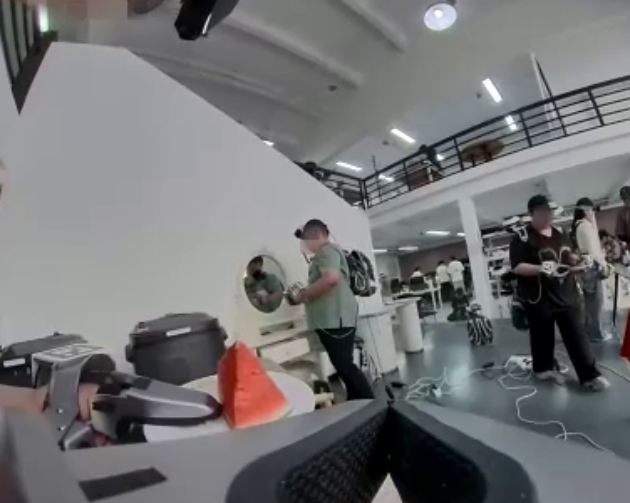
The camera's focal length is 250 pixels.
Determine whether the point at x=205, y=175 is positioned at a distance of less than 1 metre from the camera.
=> no
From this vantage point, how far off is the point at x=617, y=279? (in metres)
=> 1.416 metres from the camera.
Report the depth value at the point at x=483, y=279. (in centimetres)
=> Around 350.6 centimetres.
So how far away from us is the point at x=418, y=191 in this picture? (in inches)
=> I'd estimate 181.3 inches.
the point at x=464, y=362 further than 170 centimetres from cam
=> yes
